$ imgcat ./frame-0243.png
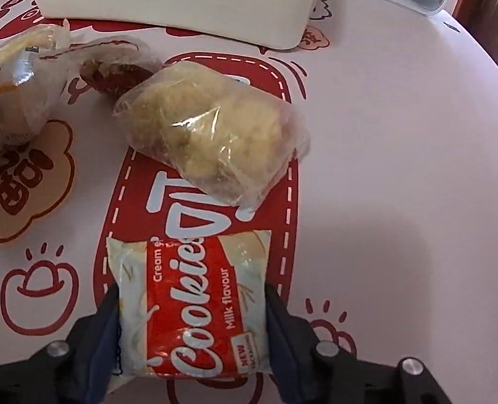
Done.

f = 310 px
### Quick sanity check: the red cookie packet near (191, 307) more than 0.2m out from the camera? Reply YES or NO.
NO

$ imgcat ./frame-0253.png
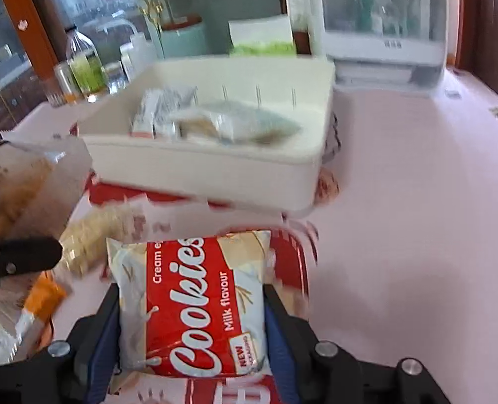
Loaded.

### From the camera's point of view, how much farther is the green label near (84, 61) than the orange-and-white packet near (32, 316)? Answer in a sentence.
The camera's distance to the green label near (84, 61) is greater than its distance to the orange-and-white packet near (32, 316) by 0.336m.

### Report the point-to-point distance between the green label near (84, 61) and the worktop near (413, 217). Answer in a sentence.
Taking depth into account, the green label near (84, 61) and the worktop near (413, 217) are 0.692m apart.

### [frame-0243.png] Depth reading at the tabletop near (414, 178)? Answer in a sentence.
The z-distance from the camera to the tabletop near (414, 178) is 0.181m.

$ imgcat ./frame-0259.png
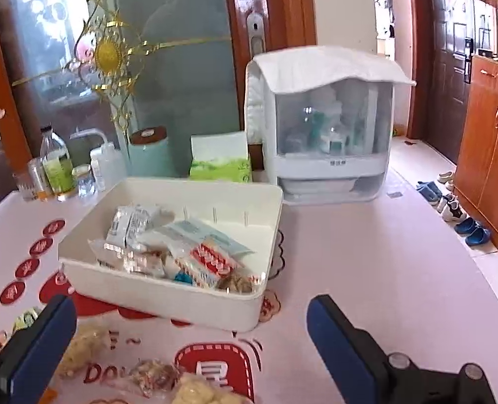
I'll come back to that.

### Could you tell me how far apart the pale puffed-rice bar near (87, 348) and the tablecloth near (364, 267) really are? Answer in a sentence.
Taking depth into account, the pale puffed-rice bar near (87, 348) and the tablecloth near (364, 267) are 0.426m apart.

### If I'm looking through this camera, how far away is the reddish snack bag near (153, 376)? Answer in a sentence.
The reddish snack bag near (153, 376) is at a depth of 0.278m.

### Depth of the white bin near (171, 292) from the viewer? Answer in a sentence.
The camera sees the white bin near (171, 292) at a depth of 0.339m.

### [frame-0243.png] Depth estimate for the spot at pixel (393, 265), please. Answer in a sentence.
As far as I can tell, the spot at pixel (393, 265) is 0.146m from the camera.

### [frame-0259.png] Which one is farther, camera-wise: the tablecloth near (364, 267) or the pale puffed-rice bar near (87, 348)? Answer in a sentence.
Between the tablecloth near (364, 267) and the pale puffed-rice bar near (87, 348), the one lying at greater depth is the tablecloth.

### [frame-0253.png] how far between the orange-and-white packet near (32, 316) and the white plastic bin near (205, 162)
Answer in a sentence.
A straight line from the orange-and-white packet near (32, 316) to the white plastic bin near (205, 162) would be 0.235m long.

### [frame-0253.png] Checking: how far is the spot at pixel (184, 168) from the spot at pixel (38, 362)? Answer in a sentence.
The segment joining the spot at pixel (184, 168) and the spot at pixel (38, 362) has a length of 0.268m.

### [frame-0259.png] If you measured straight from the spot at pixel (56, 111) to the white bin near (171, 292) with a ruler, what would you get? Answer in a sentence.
The spot at pixel (56, 111) and the white bin near (171, 292) are 0.615m apart.

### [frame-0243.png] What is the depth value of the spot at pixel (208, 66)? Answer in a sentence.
The spot at pixel (208, 66) lies at roughly 0.209m from the camera.

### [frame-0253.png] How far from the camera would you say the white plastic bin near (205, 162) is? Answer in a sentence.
Looking through the camera, the white plastic bin near (205, 162) is about 0.296m away.

